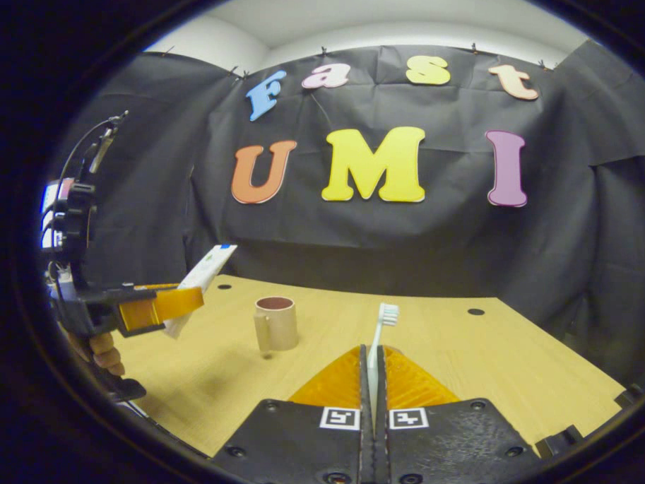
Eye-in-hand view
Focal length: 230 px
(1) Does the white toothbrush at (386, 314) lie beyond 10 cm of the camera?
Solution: yes
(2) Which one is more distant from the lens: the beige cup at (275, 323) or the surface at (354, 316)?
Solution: The farther one is the surface at (354, 316).
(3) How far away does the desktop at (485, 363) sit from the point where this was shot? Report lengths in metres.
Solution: Close to 0.292 m.
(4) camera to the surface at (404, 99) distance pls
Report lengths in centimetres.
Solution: I'd estimate 70.2 cm.
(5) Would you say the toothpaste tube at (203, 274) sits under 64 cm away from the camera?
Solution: yes
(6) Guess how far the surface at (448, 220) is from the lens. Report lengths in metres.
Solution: Its depth is about 0.665 m.
